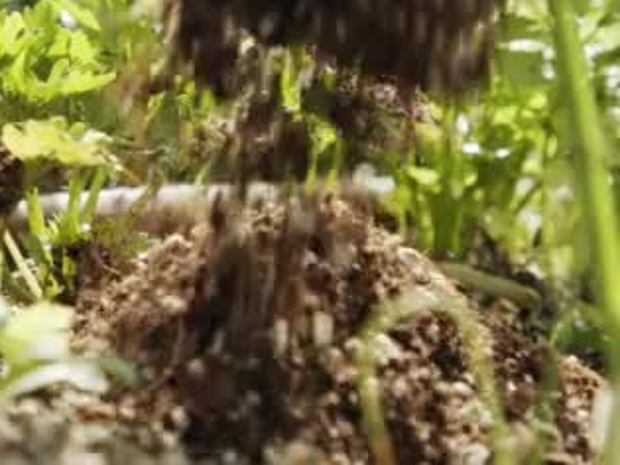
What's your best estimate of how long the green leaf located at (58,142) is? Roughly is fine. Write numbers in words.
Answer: Three centimetres
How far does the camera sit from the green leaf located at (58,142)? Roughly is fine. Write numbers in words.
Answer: Seventy-nine centimetres
